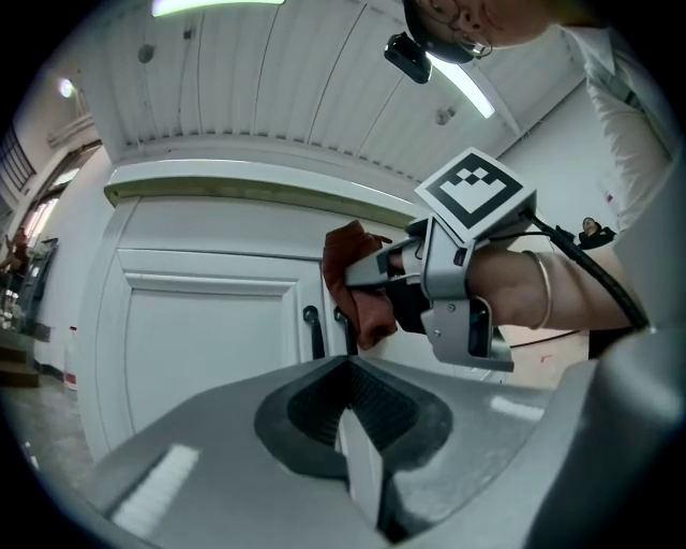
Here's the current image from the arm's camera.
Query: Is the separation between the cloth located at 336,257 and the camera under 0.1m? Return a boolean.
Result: false
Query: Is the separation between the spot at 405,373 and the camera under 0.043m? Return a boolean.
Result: false
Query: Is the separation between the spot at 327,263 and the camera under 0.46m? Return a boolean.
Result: true
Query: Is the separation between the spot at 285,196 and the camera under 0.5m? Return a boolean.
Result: true
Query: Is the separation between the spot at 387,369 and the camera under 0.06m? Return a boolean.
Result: false
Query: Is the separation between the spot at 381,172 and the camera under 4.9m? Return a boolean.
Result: true
